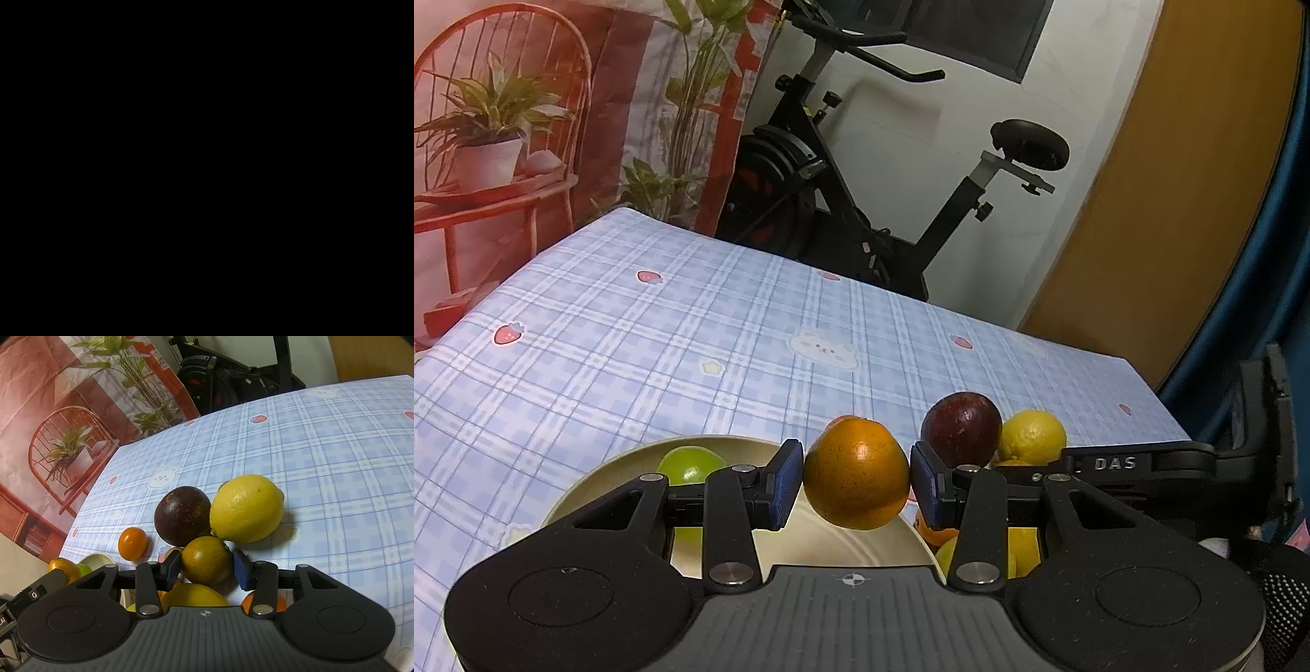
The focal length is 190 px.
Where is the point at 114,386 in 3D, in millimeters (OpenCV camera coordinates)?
(-440, -580, 728)

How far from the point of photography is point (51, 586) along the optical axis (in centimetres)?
11.8

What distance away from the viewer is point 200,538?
0.152m

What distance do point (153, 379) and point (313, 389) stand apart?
87.1 cm

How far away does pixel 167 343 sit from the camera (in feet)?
3.300

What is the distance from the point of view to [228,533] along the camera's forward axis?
14.8cm

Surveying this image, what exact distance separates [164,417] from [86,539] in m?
0.832

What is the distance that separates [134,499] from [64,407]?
71.0 centimetres

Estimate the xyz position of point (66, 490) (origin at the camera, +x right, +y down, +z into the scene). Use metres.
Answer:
(-0.641, -0.074, 0.725)

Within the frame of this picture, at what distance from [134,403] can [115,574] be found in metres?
0.984

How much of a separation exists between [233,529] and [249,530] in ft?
0.040

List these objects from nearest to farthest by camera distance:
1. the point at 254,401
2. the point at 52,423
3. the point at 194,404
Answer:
the point at 254,401 → the point at 52,423 → the point at 194,404

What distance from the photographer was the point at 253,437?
10.51 inches

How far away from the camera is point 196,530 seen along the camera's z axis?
0.570 ft

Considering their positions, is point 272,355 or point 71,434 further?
point 272,355

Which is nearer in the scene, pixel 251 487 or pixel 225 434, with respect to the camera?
pixel 251 487

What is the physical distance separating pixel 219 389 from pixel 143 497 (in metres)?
0.952

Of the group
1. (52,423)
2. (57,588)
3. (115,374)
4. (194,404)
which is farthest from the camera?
(194,404)

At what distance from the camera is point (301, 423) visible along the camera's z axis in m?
0.235

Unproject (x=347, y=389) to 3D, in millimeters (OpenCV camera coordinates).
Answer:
(255, -209, 229)

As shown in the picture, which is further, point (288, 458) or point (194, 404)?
point (194, 404)

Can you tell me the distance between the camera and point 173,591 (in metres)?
0.116

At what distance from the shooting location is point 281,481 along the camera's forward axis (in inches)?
7.83
